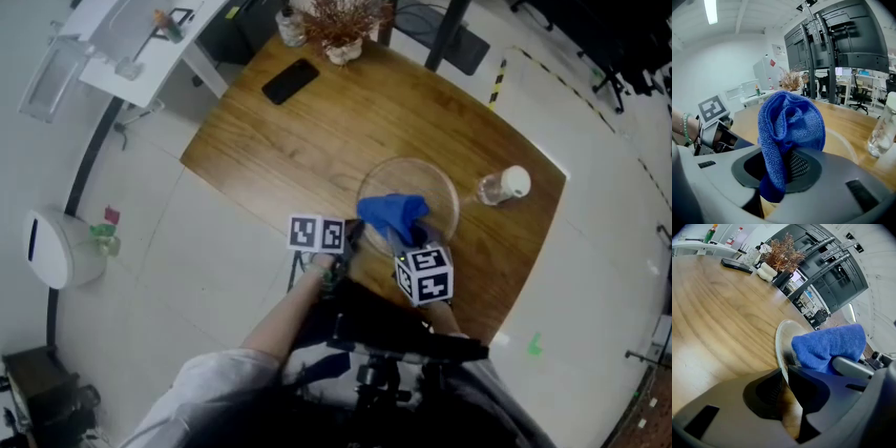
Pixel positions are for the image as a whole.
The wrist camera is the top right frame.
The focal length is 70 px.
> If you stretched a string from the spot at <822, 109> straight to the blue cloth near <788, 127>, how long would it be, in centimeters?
34.5 cm
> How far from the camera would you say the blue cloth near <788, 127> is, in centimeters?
8.6 cm
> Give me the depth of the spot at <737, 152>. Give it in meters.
0.060 m
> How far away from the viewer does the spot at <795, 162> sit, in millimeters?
72 mm
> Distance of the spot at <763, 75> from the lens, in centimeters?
138.6 cm
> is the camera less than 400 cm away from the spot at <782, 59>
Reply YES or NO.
YES
